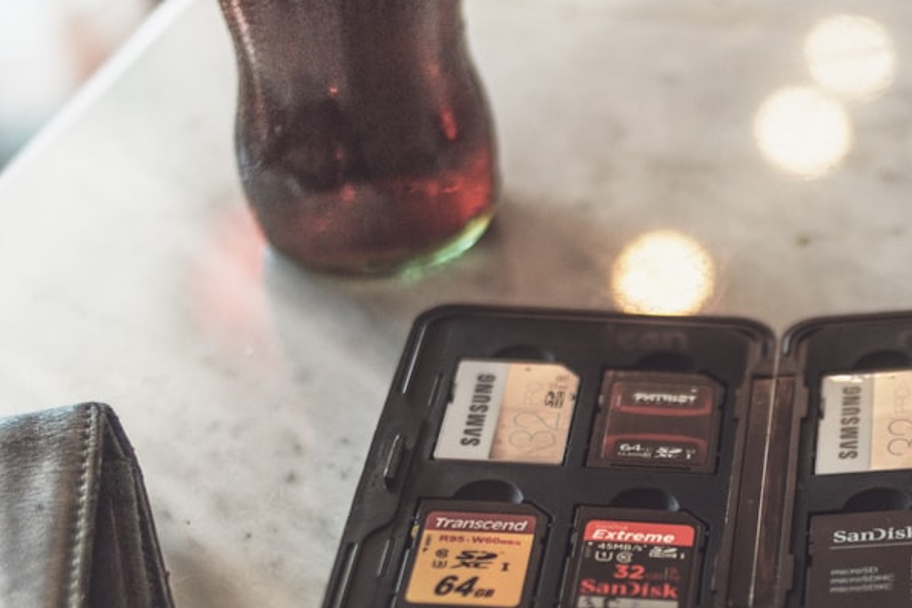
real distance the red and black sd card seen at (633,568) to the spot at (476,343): 7 centimeters
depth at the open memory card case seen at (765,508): 42 centimeters
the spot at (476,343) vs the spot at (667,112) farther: The spot at (667,112)
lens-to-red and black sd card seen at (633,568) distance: 41 centimeters
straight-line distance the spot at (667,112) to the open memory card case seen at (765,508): 15 centimeters
